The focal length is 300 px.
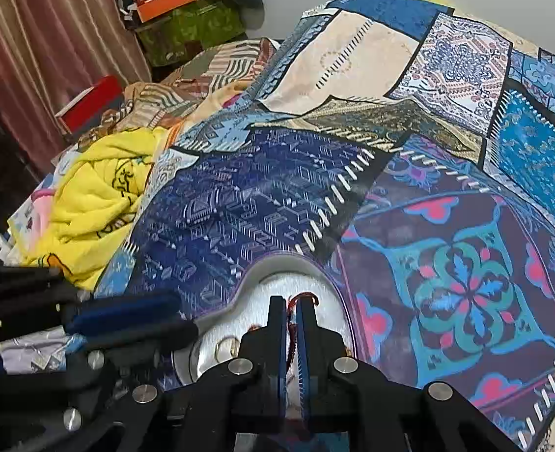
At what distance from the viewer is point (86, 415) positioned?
0.07 metres

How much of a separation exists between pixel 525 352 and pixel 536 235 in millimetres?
93

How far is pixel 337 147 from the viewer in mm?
245

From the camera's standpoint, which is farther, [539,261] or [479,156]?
[479,156]

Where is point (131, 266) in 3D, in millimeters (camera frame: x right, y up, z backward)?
(-129, -35, -245)

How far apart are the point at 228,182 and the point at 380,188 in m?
0.12

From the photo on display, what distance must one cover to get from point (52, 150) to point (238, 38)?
49.37 inches

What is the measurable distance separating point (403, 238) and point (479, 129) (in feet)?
0.99

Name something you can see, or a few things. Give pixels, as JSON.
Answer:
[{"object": "red corded bracelet", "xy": [291, 332]}]

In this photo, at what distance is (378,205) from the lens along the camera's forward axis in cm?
20.3

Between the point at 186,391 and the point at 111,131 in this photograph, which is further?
the point at 111,131

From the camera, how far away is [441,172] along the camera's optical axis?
0.21 m

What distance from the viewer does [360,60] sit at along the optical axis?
0.45 m

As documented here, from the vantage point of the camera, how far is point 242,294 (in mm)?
174

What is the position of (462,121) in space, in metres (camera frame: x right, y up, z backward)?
(0.263, 0.150, -0.357)

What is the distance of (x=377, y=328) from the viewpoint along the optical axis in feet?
0.56

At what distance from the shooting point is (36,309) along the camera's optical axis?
0.10m

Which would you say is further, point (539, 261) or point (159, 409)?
point (539, 261)
